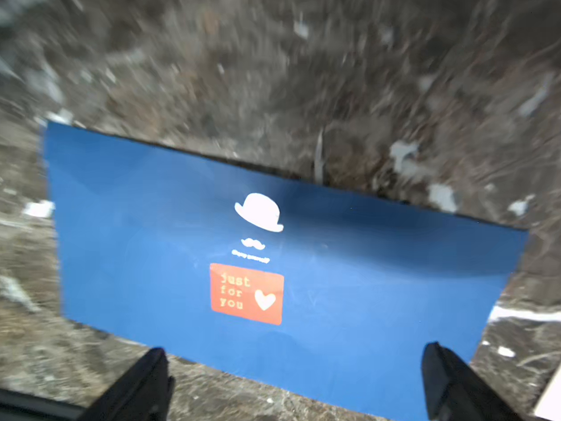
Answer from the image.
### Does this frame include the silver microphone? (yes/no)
no

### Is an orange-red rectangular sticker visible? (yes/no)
yes

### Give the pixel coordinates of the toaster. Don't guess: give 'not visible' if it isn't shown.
not visible

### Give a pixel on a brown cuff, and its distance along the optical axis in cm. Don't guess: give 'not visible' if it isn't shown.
not visible

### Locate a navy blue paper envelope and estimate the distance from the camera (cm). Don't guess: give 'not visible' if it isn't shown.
(381, 307), 14.1 centimeters

